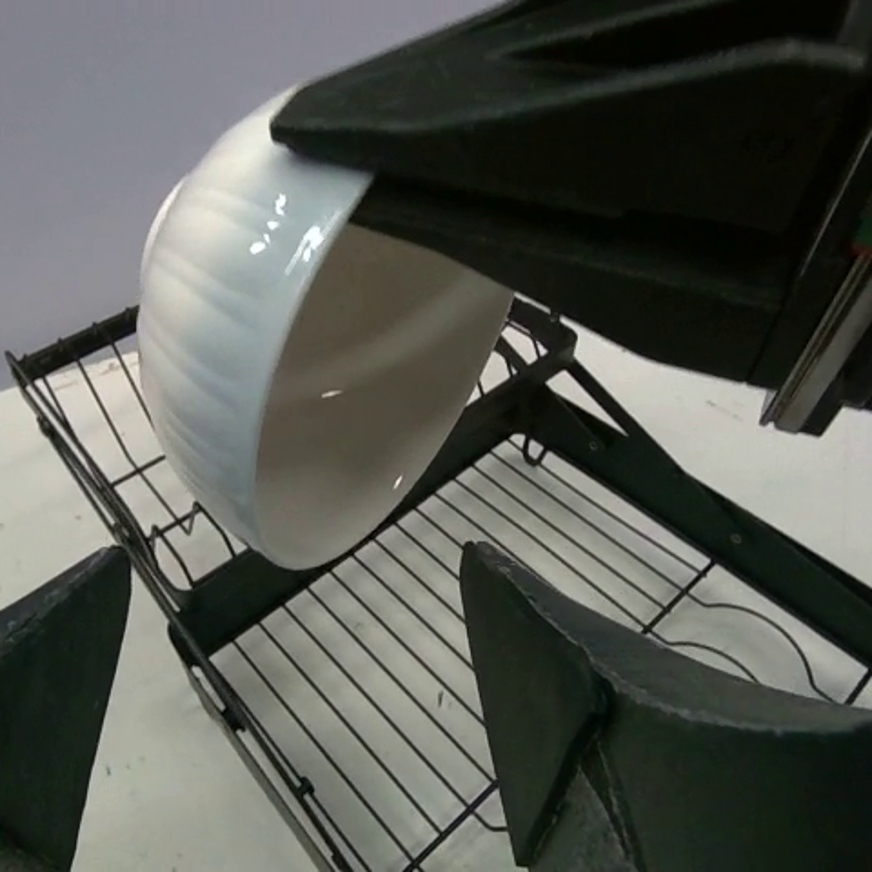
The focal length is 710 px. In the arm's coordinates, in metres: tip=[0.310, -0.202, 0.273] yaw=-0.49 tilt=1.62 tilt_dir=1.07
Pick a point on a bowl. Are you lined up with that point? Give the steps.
Bowl: pixel (271, 346)
Where the gripper would land if lowered straight down: below the image
Offset right in the image: about 0.002 m
Offset up in the image: about 0.009 m
Image right, in the arm's axes = (cos(yaw), sin(yaw)) = (cos(-0.49), sin(-0.49)) = (0.882, -0.471)
Image up, in the arm's axes = (-sin(yaw), cos(yaw)) = (0.471, 0.882)
Move = offset right * image right + offset up * image up = 0.002 * (0.882, -0.471) + 0.009 * (0.471, 0.882) = (0.006, 0.007) m
Goal = tip + move = (0.310, -0.202) + (0.006, 0.007) = (0.316, -0.195) m
Distance to move = sqrt(0.006^2 + 0.007^2) = 0.009 m
Lined up (within 0.02 m)? 0.009 < 0.02, so yes
